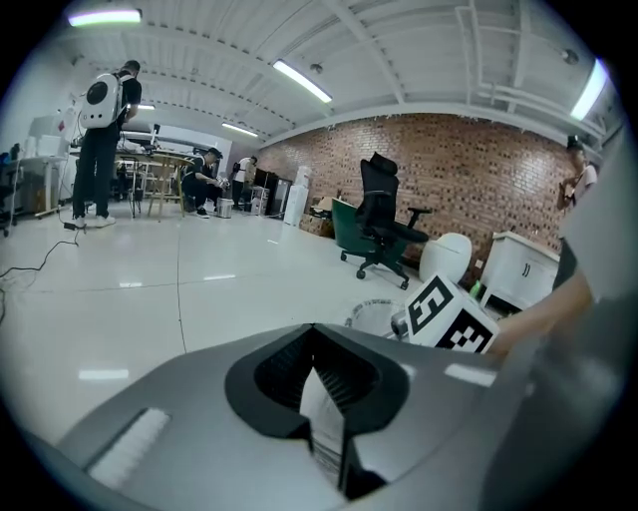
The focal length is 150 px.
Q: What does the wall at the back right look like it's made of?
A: Brick
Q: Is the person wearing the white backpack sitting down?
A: No, that person is standing.
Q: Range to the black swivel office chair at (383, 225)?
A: About 0.98 meters.
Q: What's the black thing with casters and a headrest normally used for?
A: Sitting at a desk
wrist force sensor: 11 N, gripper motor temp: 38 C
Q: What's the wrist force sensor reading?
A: The wrist force sensor reads 11 N.
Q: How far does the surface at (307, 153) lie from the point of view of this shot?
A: About 3.25 meters.
